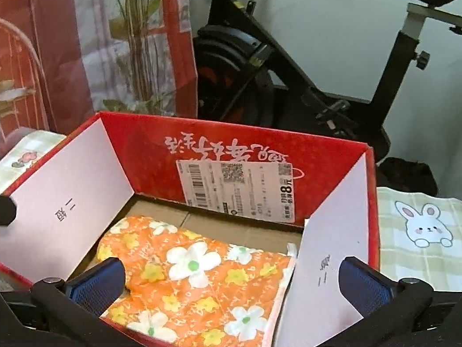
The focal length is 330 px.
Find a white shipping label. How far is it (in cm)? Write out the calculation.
Position in the image: (258, 191)
Edge pixels: (182, 189), (293, 193)
Size in pixels = √((293 − 182)² + (193 − 189)²) = 111 px
Actual size ≈ 13.0 cm
Distance from the camera = focal length × actual size ÷ size in pixels = 330 × 13.0 ÷ 111 = 38.6 cm
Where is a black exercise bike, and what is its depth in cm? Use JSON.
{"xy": [236, 51], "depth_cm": 101.4}
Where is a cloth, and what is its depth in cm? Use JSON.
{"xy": [199, 292], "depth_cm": 29.2}
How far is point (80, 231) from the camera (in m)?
0.33
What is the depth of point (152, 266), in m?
0.31
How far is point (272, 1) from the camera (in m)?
1.14
